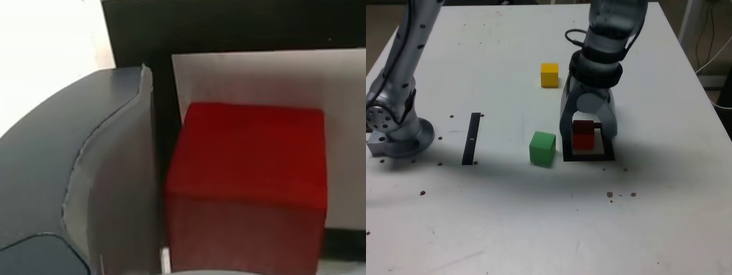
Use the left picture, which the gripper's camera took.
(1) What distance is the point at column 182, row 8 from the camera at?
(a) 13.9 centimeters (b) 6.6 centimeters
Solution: a
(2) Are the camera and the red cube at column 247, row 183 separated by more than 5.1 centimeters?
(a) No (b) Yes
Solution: b
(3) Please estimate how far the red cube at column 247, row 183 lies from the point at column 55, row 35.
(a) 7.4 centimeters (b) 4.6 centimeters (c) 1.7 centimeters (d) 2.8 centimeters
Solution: a
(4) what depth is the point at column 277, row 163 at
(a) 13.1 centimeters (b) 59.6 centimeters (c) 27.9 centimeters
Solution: a
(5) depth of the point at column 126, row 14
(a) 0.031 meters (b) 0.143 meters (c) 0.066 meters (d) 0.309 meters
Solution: b
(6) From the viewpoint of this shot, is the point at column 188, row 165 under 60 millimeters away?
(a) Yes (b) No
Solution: b
